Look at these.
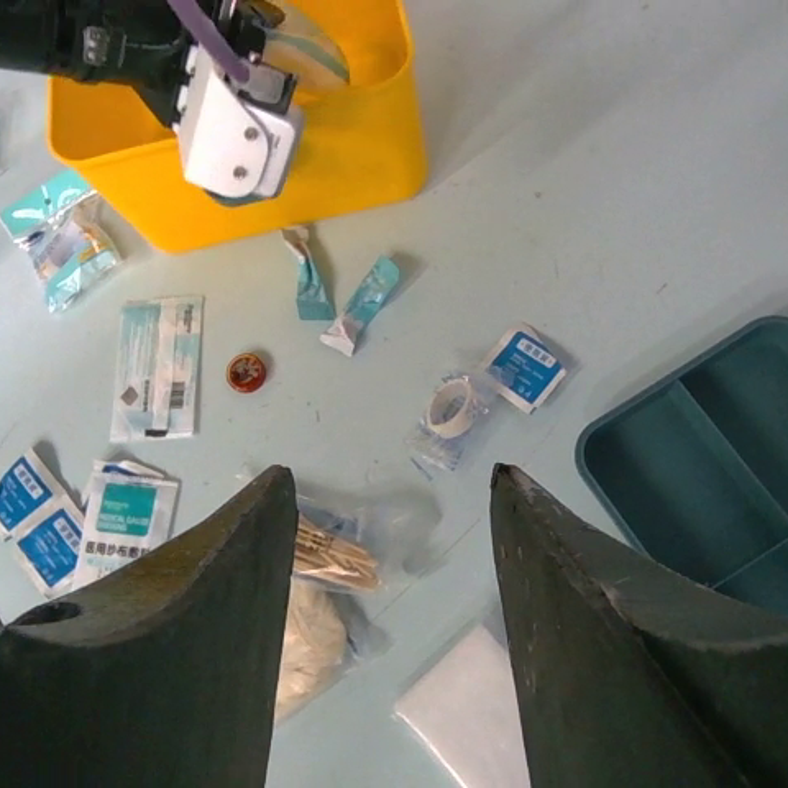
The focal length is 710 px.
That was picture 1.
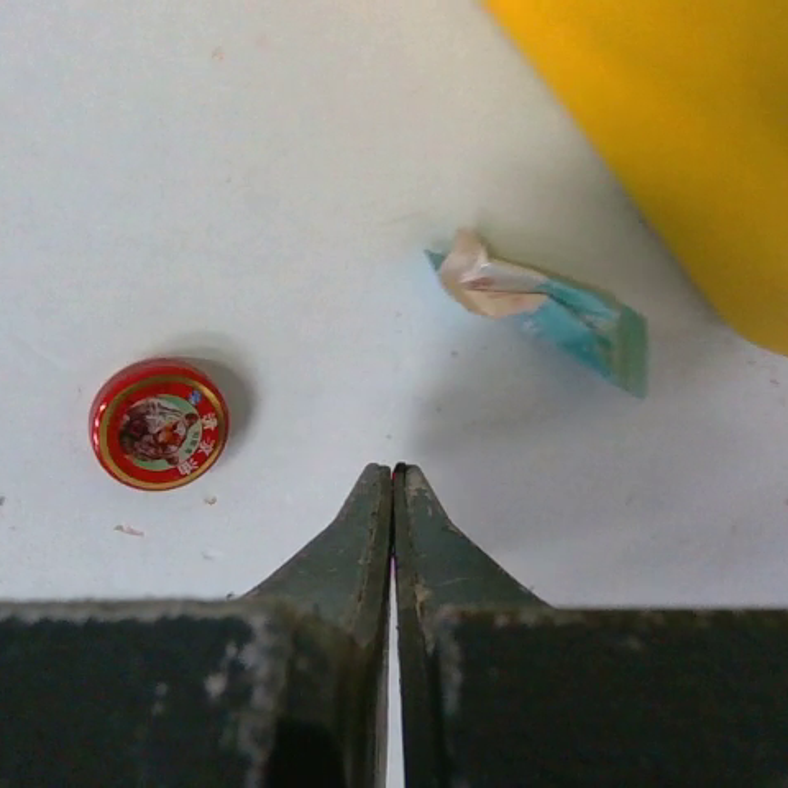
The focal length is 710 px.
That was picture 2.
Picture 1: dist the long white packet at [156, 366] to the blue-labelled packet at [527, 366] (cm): 25.1
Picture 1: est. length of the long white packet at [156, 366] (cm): 10.2
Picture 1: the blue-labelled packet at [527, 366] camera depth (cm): 44.2
